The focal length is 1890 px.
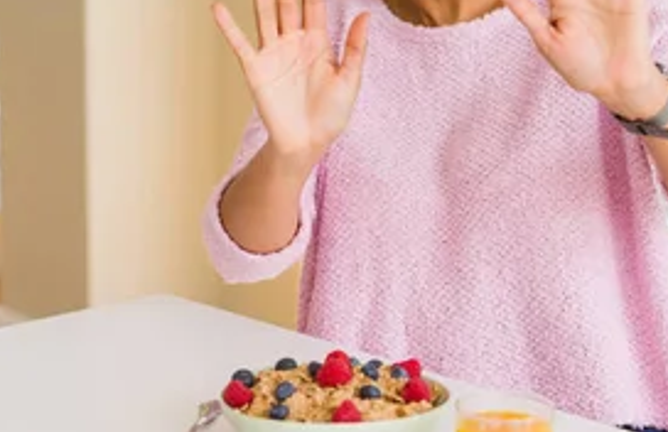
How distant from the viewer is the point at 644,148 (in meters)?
2.02

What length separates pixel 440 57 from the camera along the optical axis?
2.14 metres

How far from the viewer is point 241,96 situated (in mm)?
4494

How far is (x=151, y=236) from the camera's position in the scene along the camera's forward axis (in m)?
4.53

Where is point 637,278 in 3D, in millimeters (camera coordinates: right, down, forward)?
(336, 69, 2094)

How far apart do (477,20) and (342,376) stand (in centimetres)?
69

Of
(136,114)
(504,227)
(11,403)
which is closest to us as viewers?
(11,403)

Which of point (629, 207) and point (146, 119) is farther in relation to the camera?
point (146, 119)

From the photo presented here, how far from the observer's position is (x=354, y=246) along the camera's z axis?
2131mm

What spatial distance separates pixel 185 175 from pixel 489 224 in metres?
2.53

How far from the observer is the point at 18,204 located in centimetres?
465

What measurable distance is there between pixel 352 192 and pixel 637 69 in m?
0.46

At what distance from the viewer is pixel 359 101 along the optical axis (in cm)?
216

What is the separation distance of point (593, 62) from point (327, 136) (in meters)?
0.30

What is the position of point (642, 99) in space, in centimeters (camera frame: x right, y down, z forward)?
(30, -11, 181)

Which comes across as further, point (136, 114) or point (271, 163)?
point (136, 114)

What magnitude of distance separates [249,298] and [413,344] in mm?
2411

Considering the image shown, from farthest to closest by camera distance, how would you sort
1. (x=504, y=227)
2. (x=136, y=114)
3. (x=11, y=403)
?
1. (x=136, y=114)
2. (x=504, y=227)
3. (x=11, y=403)

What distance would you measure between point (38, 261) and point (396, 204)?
8.61ft

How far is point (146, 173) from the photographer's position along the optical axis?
448 centimetres

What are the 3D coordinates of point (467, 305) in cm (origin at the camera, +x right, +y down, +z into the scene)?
(15, 10, 208)

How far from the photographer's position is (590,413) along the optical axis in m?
2.04

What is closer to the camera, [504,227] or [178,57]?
[504,227]
